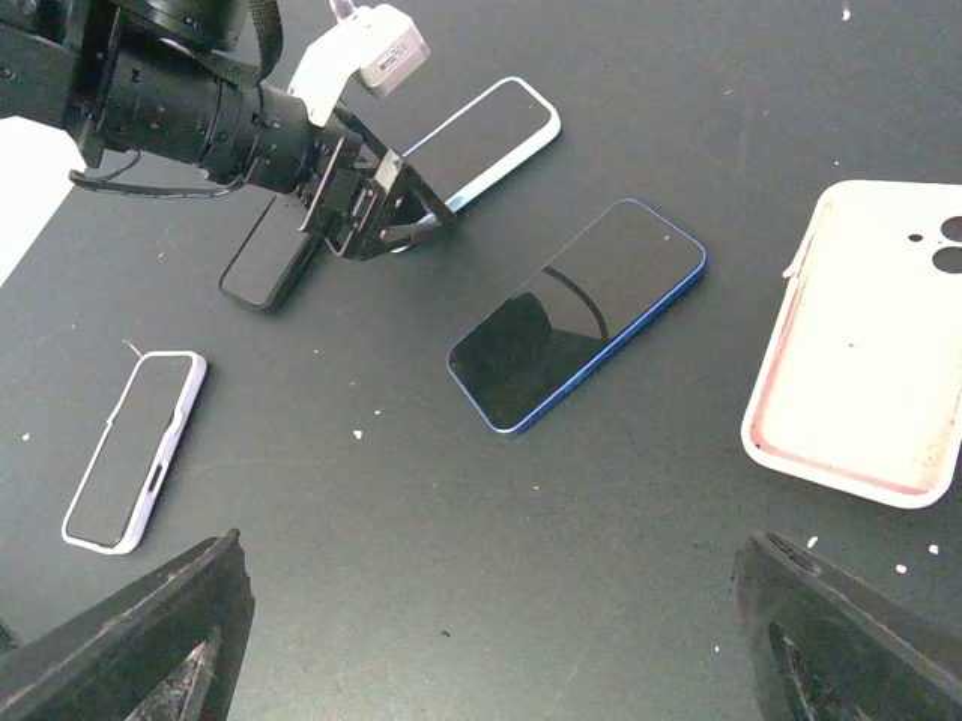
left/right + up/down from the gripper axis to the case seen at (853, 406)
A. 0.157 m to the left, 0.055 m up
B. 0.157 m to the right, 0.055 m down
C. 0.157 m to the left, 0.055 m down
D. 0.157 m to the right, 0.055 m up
B

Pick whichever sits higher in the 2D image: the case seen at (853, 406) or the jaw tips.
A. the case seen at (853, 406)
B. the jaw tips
A

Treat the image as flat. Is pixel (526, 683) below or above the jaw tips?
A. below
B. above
A

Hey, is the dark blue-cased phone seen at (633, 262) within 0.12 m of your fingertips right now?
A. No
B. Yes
A

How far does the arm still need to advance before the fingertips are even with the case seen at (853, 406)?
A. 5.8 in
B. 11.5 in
A

